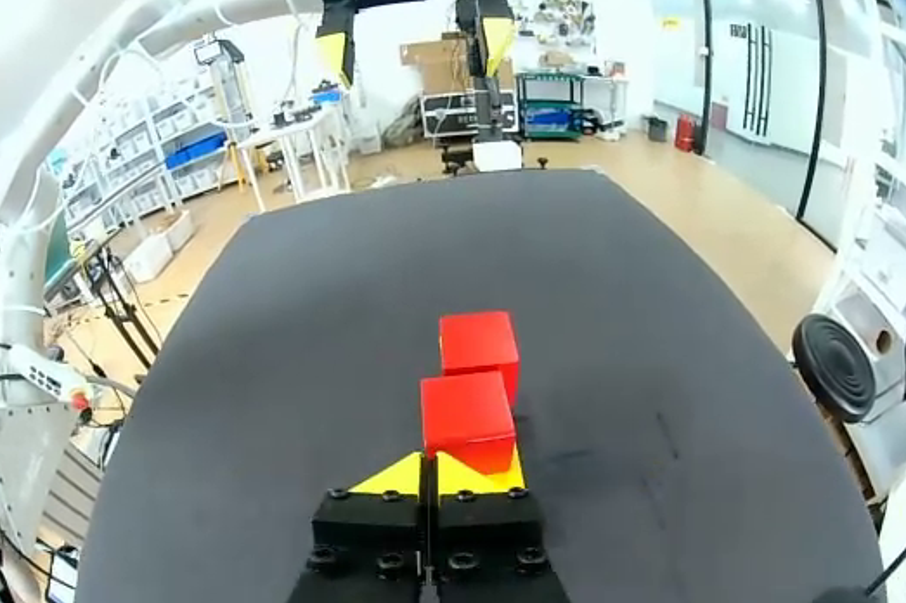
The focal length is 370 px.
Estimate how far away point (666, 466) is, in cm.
20.2
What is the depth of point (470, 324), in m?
0.155
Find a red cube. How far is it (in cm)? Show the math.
Pixel: (463, 409)
Opposite edges: (424, 428), (512, 421)
Size in pixels = sqrt((512 - 424)^2 + (428 - 421)^2) = 88 px
Actual size: about 3.0 cm
Distance from the camera = focal length * actual size / size in pixels = 370 * 3.0 / 88 = 12.6 cm
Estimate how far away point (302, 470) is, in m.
0.233
